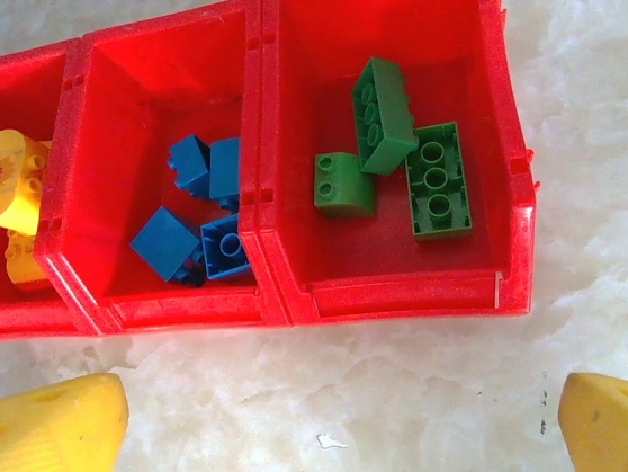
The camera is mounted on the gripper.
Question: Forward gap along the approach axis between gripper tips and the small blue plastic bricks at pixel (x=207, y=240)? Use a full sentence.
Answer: The along-axis distance from the fingertips to the small blue plastic bricks at pixel (x=207, y=240) works out to 15.5 cm.

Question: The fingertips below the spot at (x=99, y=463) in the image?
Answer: No.

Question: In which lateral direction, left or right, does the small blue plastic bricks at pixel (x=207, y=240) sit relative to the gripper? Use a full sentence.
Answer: For alignment with the small blue plastic bricks at pixel (x=207, y=240), the direction of travel is left.

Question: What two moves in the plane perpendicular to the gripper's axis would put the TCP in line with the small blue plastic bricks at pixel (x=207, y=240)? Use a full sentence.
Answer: The alignment correction needed for the small blue plastic bricks at pixel (x=207, y=240) in the gripper's own frame is 7.6 cm left and 4.3 cm down.

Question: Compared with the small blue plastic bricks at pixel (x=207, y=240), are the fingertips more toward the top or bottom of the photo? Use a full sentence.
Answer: The fingertips are closer to the bottom edge than the small blue plastic bricks at pixel (x=207, y=240).

